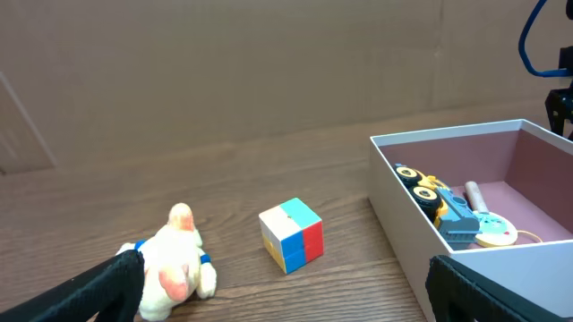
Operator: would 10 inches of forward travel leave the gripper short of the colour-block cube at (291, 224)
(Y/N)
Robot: N
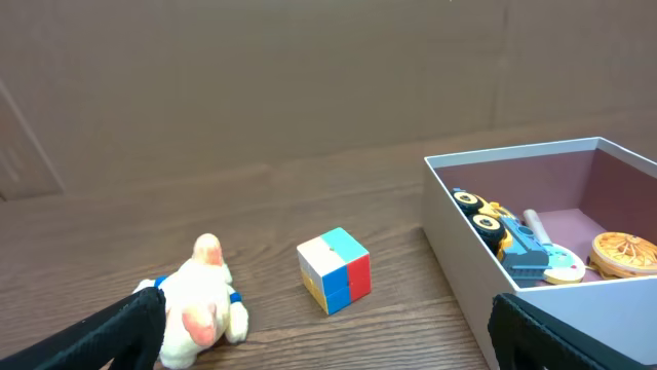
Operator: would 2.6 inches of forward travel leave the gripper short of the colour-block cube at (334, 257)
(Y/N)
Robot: Y
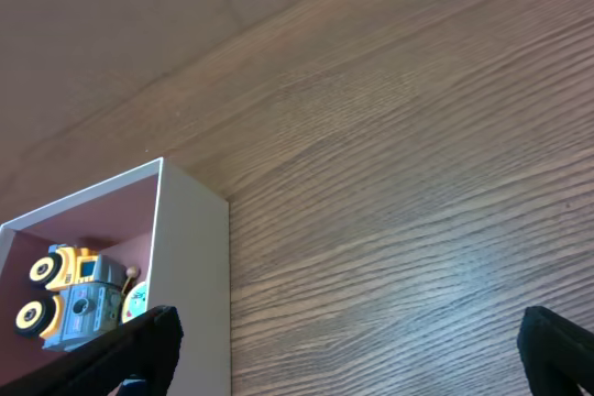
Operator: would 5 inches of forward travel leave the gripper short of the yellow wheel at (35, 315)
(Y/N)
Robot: Y
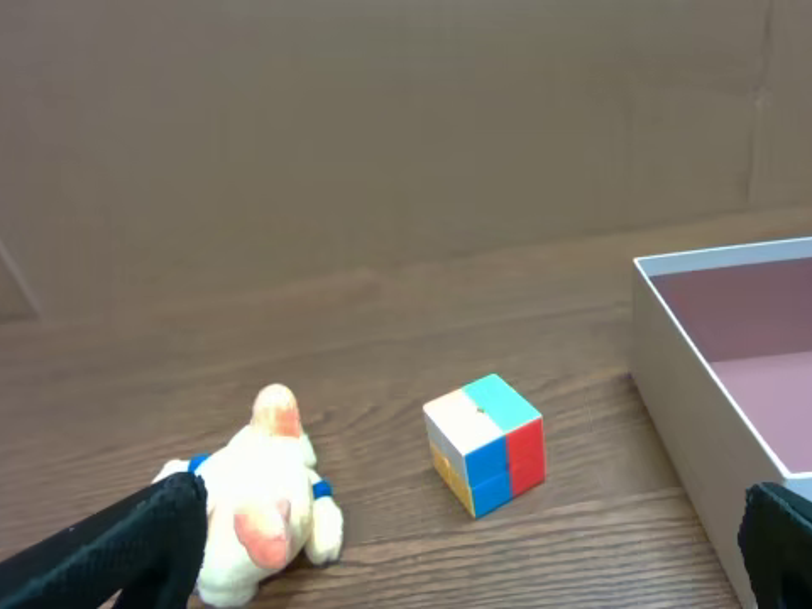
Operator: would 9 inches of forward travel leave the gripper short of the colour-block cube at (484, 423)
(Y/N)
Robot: N
